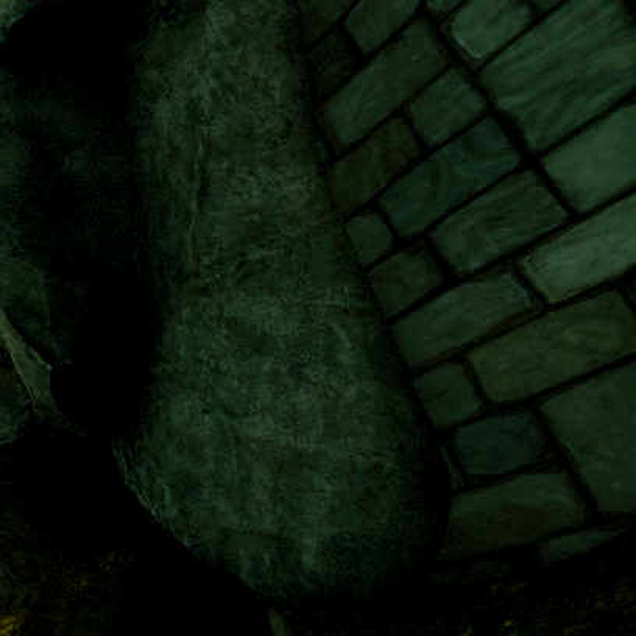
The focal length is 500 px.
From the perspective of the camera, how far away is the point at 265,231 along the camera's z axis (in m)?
4.11

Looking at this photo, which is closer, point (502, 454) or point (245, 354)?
point (502, 454)

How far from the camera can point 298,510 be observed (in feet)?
12.8

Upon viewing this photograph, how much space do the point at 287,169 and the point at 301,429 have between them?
2.10 m

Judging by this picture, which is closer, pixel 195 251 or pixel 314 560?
pixel 314 560

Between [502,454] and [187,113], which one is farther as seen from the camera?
[187,113]

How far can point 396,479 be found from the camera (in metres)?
3.76

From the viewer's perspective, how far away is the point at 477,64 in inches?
140

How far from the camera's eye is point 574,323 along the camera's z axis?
3.37 m

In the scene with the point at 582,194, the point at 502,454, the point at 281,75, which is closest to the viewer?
the point at 582,194

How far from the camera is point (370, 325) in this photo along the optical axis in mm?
3892

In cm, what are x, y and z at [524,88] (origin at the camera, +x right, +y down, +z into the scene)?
(129, -147, 344)

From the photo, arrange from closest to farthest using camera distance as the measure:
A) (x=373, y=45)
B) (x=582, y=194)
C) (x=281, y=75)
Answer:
(x=582, y=194) < (x=373, y=45) < (x=281, y=75)

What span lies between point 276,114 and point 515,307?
2365 millimetres

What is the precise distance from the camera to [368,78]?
3880 mm

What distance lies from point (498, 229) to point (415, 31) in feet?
5.08

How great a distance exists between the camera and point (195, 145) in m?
4.20

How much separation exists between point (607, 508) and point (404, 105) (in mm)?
2987

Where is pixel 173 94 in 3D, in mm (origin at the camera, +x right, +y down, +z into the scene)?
(-1314, -2017, 4384)

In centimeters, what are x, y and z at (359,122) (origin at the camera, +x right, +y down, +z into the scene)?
(29, -150, 392)

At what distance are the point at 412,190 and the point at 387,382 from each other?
1.42m

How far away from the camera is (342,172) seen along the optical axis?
4000mm

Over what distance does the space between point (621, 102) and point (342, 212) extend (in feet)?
5.97
